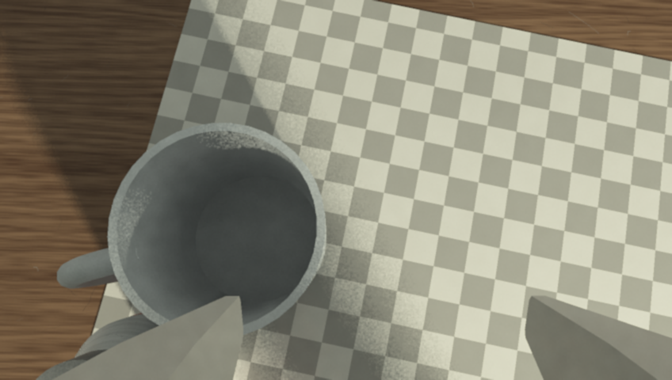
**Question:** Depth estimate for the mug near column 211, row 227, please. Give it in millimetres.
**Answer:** The z-distance from the camera to the mug near column 211, row 227 is 225 millimetres.

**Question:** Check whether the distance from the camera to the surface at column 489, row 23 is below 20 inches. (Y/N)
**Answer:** Y

